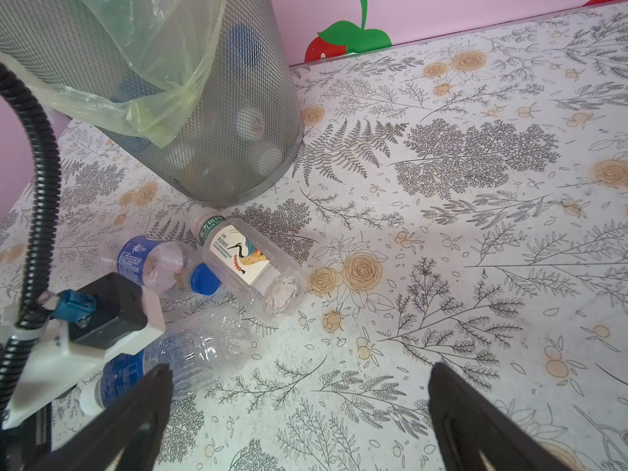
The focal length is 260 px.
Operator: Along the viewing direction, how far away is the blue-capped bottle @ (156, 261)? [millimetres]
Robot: approx. 283 mm
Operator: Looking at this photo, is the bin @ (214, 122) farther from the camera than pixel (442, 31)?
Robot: no
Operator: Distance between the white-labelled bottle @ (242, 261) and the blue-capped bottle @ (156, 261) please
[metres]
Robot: approx. 0.119 m
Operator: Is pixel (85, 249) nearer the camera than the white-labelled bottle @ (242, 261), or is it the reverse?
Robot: the white-labelled bottle @ (242, 261)
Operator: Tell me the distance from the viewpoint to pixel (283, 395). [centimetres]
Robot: approx. 24.3 cm
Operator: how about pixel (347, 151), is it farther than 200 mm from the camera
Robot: yes
